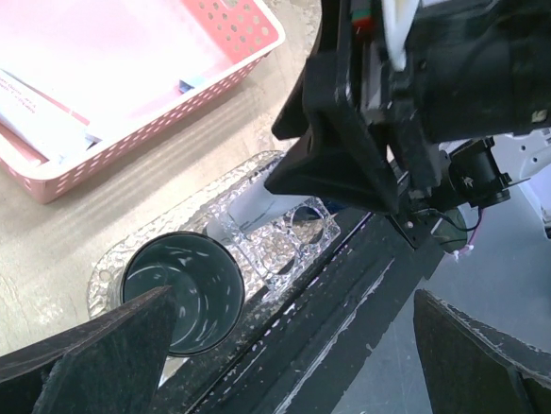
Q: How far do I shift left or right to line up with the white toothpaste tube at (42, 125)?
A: It's 219 mm left.
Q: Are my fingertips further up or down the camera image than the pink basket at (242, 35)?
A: The fingertips are further down in the camera image.
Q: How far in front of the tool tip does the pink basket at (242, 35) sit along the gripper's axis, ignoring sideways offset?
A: About 383 mm, forward only.
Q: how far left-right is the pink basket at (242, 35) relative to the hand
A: Best guess: 72 mm left.
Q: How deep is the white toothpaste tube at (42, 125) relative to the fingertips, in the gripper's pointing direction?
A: Around 207 mm forward.
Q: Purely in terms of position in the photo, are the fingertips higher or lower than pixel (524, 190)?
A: In the photo, the fingertips appear lower than pixel (524, 190).
